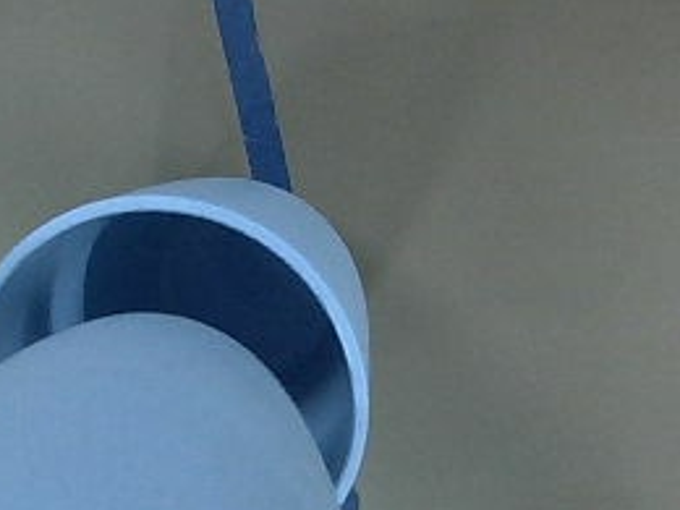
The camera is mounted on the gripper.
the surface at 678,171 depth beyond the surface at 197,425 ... 0.158 m.
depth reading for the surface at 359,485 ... 0.340 m.
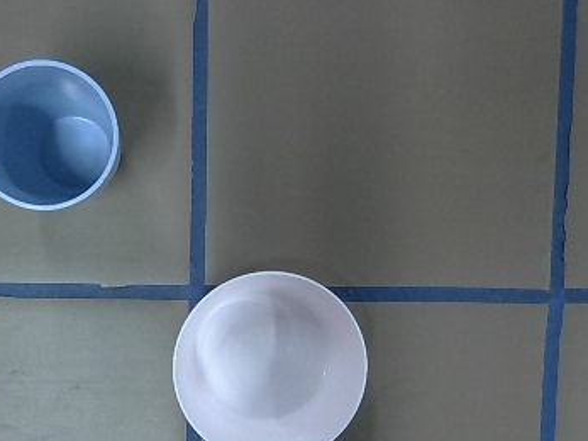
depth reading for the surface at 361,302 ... 0.532 m.
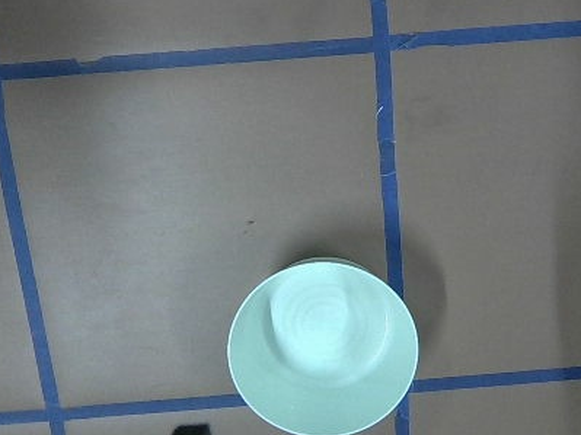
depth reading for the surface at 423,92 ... 0.425 m.
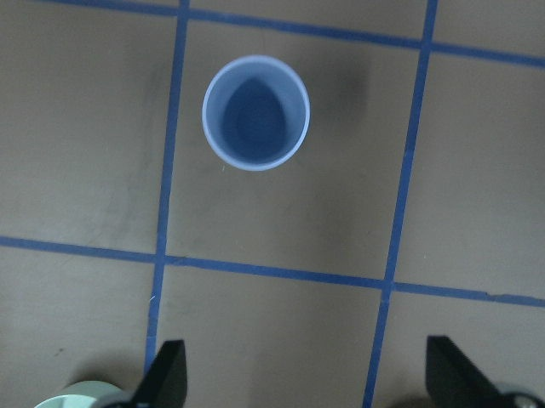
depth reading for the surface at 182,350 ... 0.141 m.
